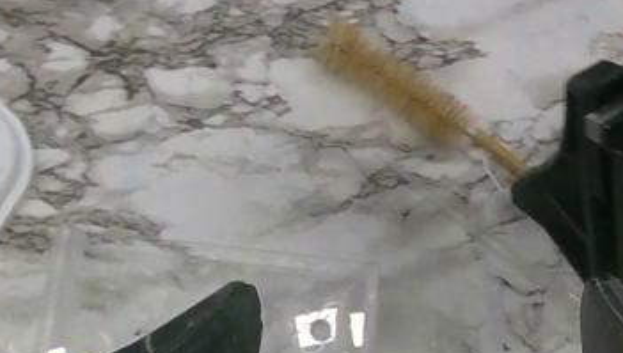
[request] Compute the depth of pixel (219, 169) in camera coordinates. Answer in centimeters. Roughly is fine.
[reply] 38cm
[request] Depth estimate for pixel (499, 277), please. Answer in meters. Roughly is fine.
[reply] 0.39m
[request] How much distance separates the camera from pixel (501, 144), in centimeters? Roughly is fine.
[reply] 42cm
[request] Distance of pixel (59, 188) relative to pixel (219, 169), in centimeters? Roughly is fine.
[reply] 7cm
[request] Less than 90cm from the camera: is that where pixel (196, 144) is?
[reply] yes
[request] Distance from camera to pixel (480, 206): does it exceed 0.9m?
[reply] no
